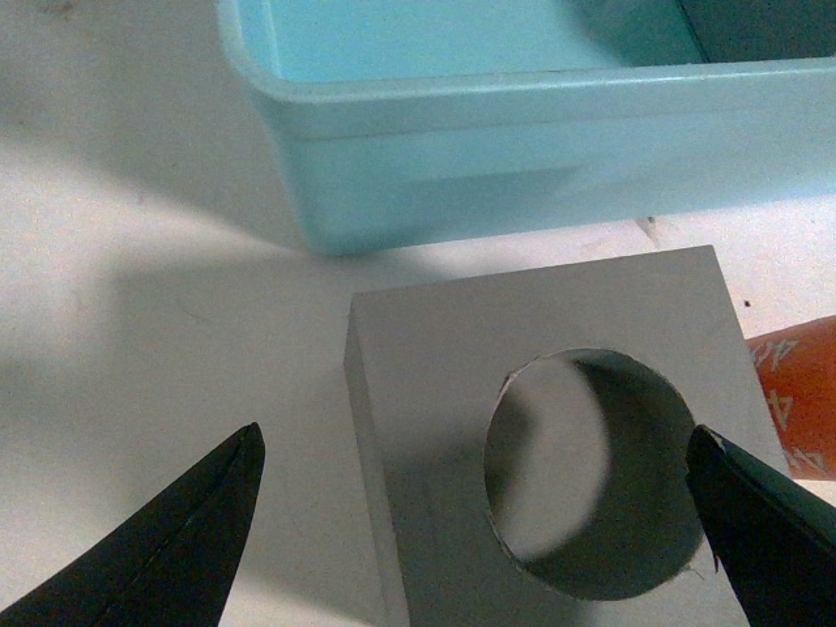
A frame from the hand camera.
Prompt: The round-recess cube at pixel 418,379: lateral and vertical shift needed to align the TCP?
Response: left 9 millimetres and up 7 millimetres

Prompt: What distance along the pointing axis separates the jaws from the round-recess cube at pixel 418,379?
Response: 7 millimetres

